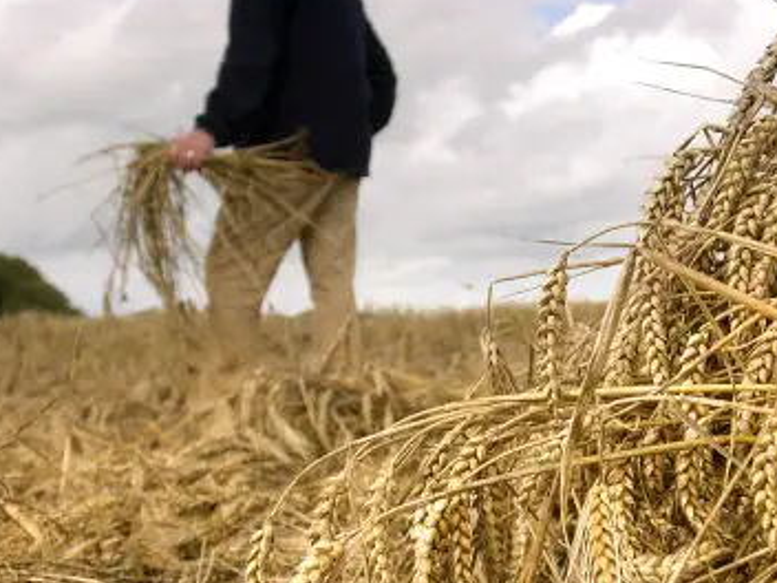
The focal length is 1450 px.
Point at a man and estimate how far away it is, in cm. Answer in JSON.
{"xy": [281, 100], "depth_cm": 451.8}
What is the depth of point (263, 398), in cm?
374.1
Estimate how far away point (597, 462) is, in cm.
189.8
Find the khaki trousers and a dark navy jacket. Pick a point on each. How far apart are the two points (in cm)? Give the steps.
Khaki trousers: at (263, 252), depth ≈ 451.5 cm
Dark navy jacket: at (301, 56), depth ≈ 445.2 cm
Offset in the image plane ≈ 61.2 cm
Depth offset = 451.5 − 445.2 = 6.3 cm
Distance = √(offset in the image plane² + depth offset²) = √(61.2² + 6.3²) = 61.5 cm
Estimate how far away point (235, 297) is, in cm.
455.3
